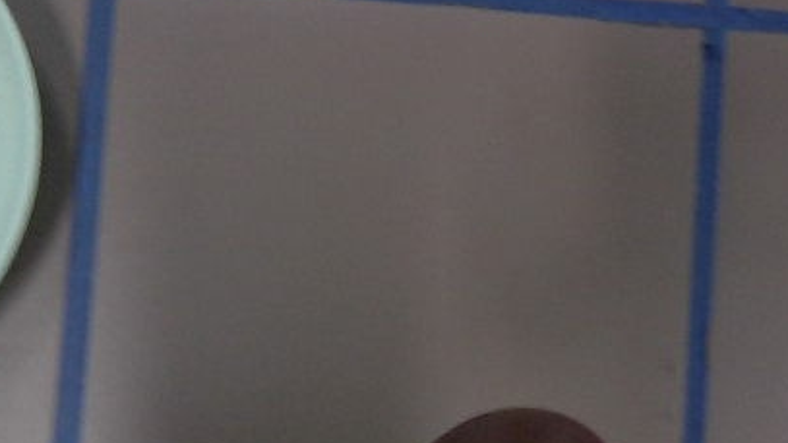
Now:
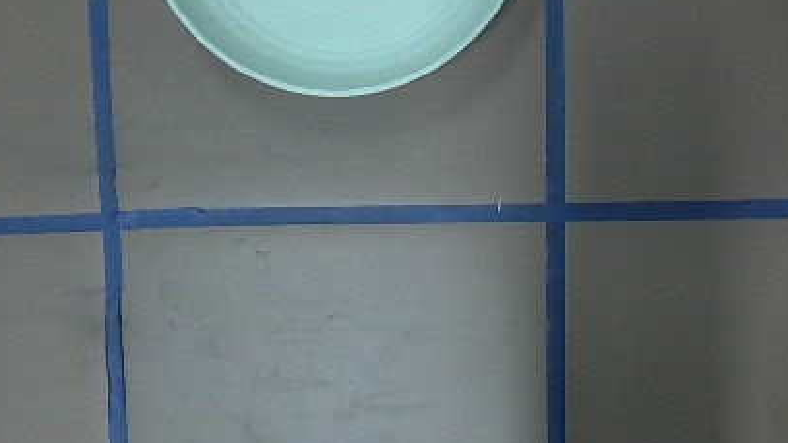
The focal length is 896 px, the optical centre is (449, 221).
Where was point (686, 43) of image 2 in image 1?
[255, 371]
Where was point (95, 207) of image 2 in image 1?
out of view
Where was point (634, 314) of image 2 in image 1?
out of view
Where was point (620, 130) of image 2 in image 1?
out of view
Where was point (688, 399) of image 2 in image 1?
out of view
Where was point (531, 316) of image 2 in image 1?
out of view
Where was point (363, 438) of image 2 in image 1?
out of view
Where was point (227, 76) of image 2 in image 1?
out of view
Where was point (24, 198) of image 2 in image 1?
out of view
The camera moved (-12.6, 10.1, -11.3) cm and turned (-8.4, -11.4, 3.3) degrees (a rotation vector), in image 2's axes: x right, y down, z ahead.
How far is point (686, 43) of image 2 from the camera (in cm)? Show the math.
Same point in image 1: (255, 371)
Lens distortion: small
Corrected for the turn = (255, 371) rotated by (8.4, 11.4, -3.3) degrees = (443, 242)
Disparity in x = 443 - 686 = -243 px
Pixels from centre = 443 - 449 = -6 px
Depth = (focal length * move right - pixels from centre * move ahead) / disparity = (896 * (-12.6) - (-6) * (-11.3)) / (-243) = (-11289.6 - 67.8) / (-243) = -11357.4 / (-243) = 46.7 cm
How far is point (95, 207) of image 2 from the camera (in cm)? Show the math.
Same point in image 1: out of view, so can't triangulate
Estimated depth: about 48.9 cm
